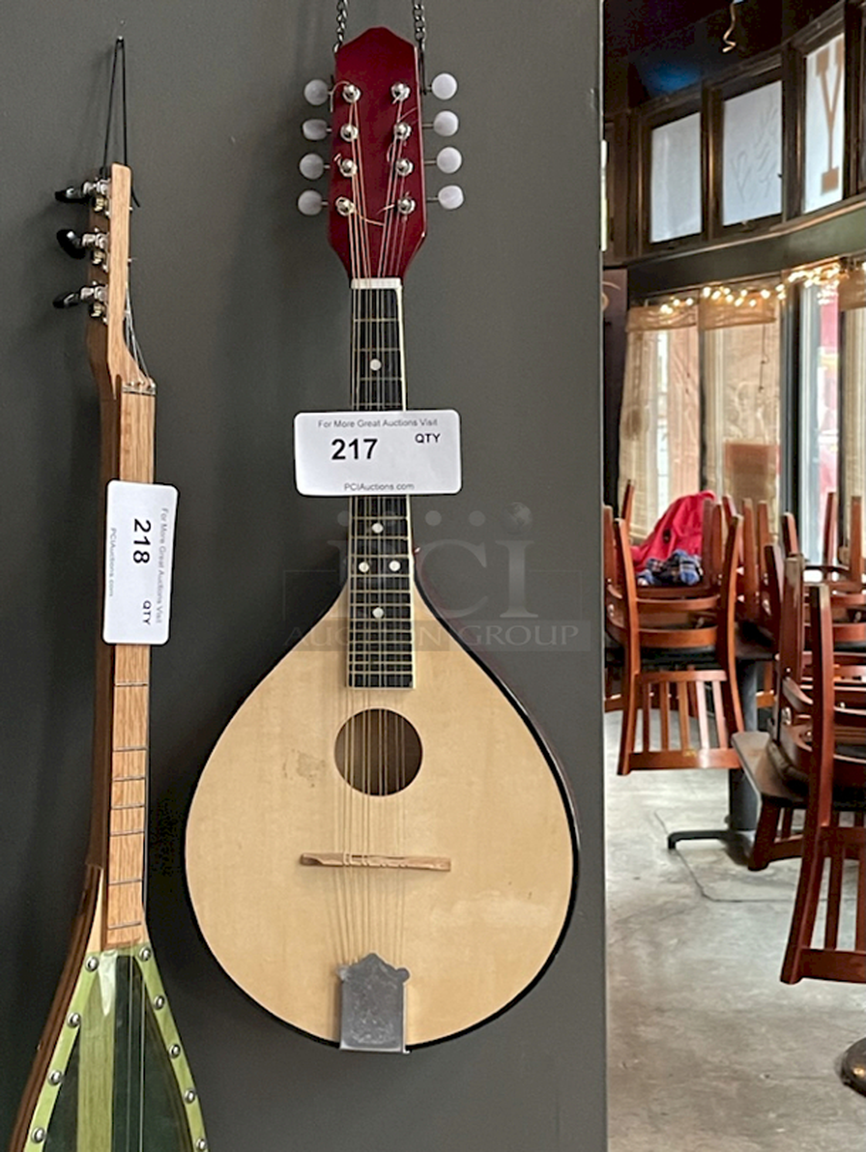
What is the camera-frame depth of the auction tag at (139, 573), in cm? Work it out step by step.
Edges: (142, 483), (137, 644)
True size across the line of sight ~ 16.2 cm
Apparent size = sqrt((142 - 137)**2 + (644 - 483)**2) = 161 px
Focal length ~ 1260 px
Depth = focal length * true size / apparent size = 1260 * 16.2 / 161 = 126.8 cm
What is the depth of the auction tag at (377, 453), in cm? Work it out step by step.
Edges: (294, 455), (461, 452)
True size across the line of sight ~ 17.2 cm
Apparent size = sqrt((461 - 294)**2 + (455 - 452)**2) = 167 px
Depth = focal length * true size / apparent size = 1260 * 17.2 / 167 = 129.8 cm
